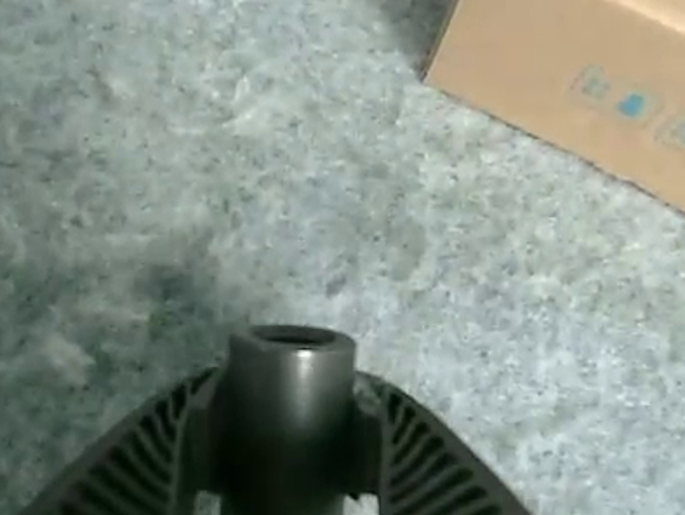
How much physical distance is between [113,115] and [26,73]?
0.076ft

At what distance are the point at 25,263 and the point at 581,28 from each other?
0.424ft

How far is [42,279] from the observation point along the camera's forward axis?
0.545 ft

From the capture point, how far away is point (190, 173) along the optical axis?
0.182m

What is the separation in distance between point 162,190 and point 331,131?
4.4 centimetres

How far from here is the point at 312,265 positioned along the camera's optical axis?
17.8 cm

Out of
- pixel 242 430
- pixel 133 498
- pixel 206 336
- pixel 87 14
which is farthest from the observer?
pixel 87 14

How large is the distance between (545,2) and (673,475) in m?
0.106

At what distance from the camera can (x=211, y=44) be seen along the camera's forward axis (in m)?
0.197

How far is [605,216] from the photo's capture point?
0.644ft

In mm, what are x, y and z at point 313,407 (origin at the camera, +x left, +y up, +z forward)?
(4, -22, 117)

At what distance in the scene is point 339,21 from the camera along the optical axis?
0.207 m

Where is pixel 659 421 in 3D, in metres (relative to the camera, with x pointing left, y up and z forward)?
(-0.071, -0.037, 0.177)

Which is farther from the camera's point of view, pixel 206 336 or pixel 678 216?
pixel 678 216

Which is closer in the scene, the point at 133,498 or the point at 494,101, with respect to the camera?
the point at 133,498

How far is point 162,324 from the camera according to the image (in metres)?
0.167

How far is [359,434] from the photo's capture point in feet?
0.394

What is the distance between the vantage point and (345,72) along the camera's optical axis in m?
0.201

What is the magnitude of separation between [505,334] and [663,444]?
0.041 meters

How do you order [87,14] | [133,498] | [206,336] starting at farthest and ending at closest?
[87,14] > [206,336] > [133,498]

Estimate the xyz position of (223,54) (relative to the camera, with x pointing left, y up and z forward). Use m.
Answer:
(0.030, 0.051, 0.196)

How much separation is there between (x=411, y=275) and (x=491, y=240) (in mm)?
23

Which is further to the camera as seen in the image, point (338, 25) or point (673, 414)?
point (338, 25)
